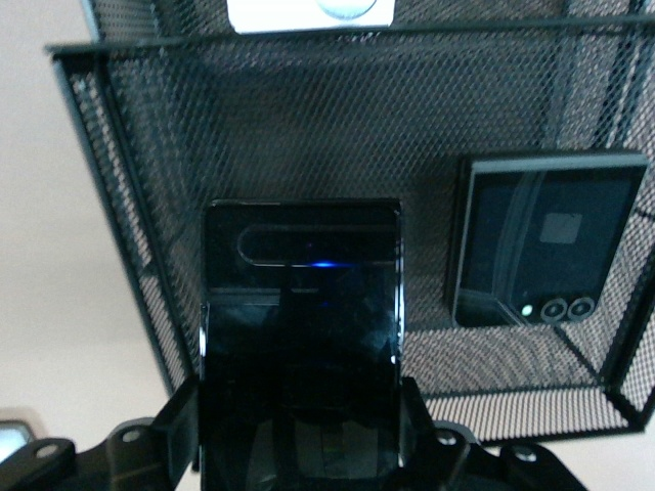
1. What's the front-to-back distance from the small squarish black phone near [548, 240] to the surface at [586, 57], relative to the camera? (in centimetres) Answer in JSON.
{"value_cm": 7.1}
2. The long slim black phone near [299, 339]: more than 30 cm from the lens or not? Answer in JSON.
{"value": false}
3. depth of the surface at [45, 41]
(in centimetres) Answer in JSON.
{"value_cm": 24.4}
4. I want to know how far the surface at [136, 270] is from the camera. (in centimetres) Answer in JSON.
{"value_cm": 16.3}
